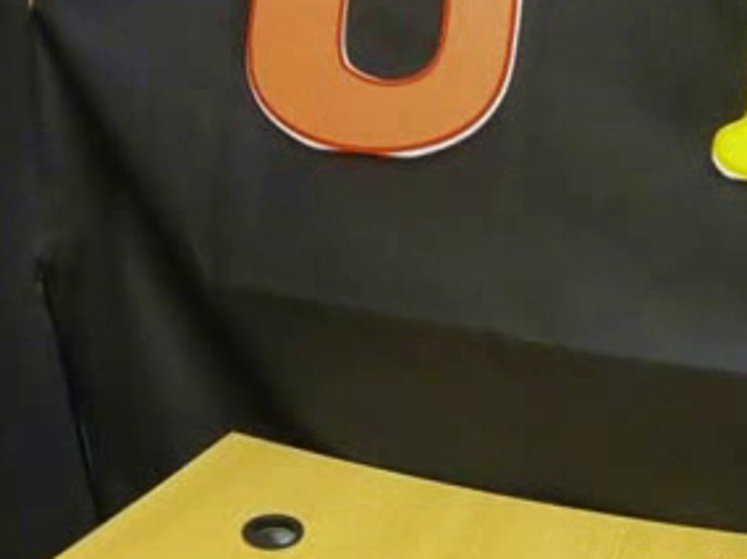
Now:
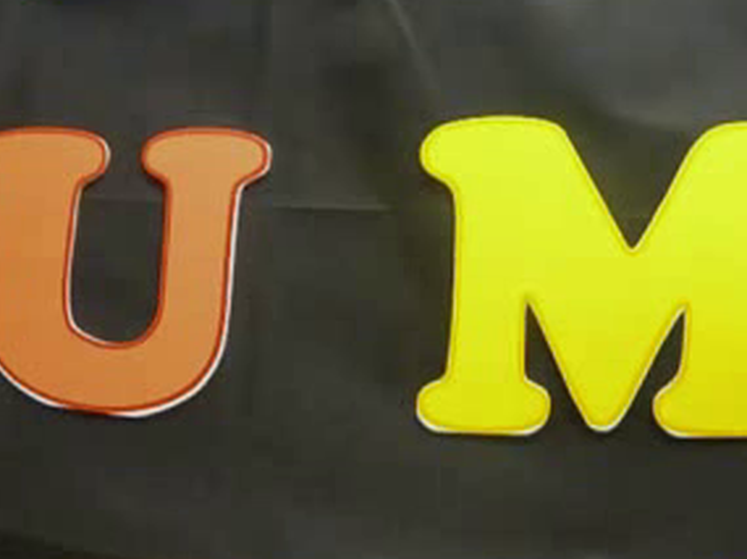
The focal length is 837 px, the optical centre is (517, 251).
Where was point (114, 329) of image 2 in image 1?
[391, 66]
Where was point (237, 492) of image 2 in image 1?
[514, 240]
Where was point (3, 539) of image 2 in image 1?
[255, 297]
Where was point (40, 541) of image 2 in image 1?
[294, 298]
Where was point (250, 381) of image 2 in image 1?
[535, 118]
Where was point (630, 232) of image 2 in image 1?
out of view
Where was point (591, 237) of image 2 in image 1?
out of view
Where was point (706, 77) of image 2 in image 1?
out of view
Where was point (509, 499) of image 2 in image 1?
out of view
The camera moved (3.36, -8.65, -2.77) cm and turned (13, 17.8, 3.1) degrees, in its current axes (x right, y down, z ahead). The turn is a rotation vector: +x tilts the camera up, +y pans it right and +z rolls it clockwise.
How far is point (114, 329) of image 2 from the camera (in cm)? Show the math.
Match in image 1: (391, 66)
Lens distortion: too large to triangulate
Estimated depth ~ 68.1 cm
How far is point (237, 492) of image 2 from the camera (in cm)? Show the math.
Match in image 1: (514, 240)
Lens distortion: too large to triangulate
Estimated depth ~ 66.4 cm
